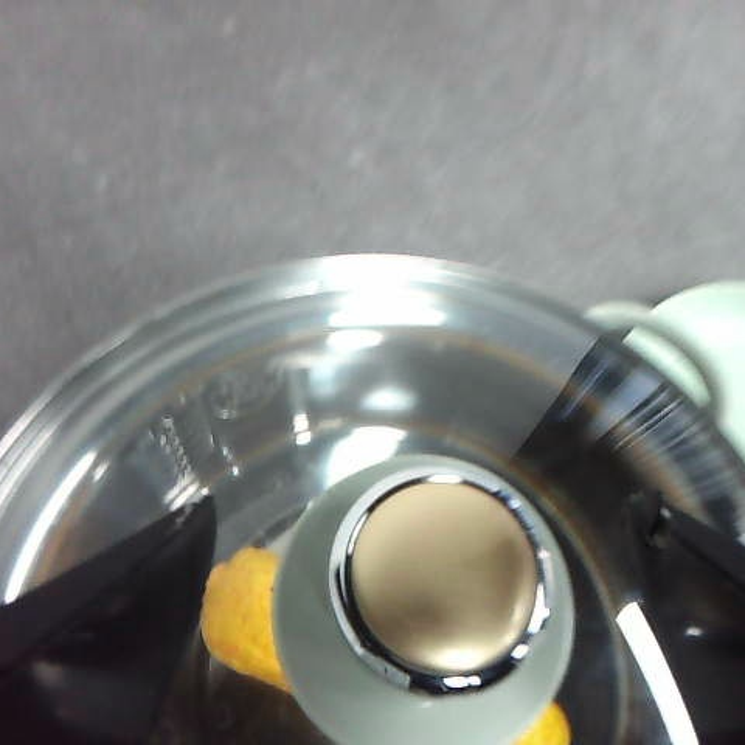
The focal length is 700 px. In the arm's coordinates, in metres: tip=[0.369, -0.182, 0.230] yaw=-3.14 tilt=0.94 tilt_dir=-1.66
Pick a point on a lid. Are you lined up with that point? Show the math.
Lid: pixel (283, 384)
Going straight down, the gripper lands at: (409, 552)
Error right in the image ≈ -0.039 m
Error up in the image ≈ 0.086 m
Image right, in the arm's axes = (cos(yaw), sin(yaw)) = (cos(-3.14), sin(-3.14)) = (-1.000, -0.002)
Image up, in the arm's axes = (-sin(yaw), cos(yaw)) = (0.002, -1.000)
Move = error right · image right + error up · image up = -0.039 · (-1.000, -0.002) + 0.086 · (0.002, -1.000) = (0.039, -0.086) m
New position = tip + move = (0.369, -0.182) + (0.039, -0.086) = (0.408, -0.268) m
Length of the move = √(0.039² + (-0.086)²) = 0.094 m
Lined up (within 0.02 m)? 0.094 ≥ 0.02, so no
